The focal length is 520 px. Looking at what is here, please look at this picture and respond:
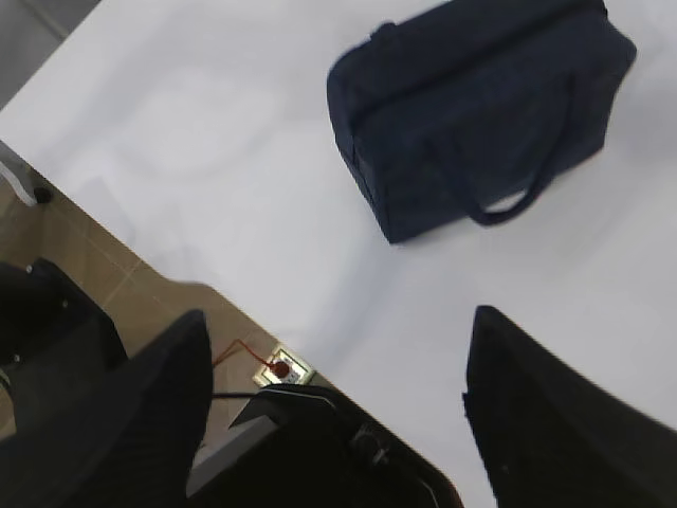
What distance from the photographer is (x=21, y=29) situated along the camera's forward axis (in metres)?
1.359

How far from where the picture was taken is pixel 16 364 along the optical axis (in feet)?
1.948

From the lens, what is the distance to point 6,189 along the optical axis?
1.946 m

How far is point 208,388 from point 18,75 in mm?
1625

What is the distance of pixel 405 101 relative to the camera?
0.401 m

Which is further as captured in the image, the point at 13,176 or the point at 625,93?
the point at 13,176

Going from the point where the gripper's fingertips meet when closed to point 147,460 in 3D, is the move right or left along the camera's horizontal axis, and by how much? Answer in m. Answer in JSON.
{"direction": "left", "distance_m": 0.030}

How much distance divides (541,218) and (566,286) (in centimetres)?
7.5

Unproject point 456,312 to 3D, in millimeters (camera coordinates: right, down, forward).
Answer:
(118, 80, 531)

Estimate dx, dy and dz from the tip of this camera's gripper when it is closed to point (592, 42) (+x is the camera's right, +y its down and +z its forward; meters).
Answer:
(0.183, -0.164, 0.257)

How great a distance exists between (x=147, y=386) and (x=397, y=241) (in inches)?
18.74

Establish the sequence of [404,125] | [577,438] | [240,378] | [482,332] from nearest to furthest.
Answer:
[577,438] → [482,332] → [404,125] → [240,378]

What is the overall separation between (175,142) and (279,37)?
0.679 feet

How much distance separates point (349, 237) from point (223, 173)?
0.199m

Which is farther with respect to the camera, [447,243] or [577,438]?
[447,243]

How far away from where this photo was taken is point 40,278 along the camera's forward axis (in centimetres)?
60.3

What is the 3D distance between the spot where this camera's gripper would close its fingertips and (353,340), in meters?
0.438

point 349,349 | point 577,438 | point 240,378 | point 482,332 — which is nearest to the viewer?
point 577,438

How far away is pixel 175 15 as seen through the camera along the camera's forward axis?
0.802m

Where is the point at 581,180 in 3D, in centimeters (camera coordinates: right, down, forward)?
(25.1, -5.7, 54.6)

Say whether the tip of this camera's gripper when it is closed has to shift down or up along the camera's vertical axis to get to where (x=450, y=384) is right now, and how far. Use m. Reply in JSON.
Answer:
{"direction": "down", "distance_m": 0.121}

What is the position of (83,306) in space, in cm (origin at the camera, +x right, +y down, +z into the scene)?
(-29.5, 8.2, 59.9)

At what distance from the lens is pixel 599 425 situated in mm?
73

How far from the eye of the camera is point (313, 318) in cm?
57.0

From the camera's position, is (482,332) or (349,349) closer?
(482,332)

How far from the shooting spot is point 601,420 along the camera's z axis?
75 mm

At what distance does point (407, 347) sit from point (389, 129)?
0.239 m
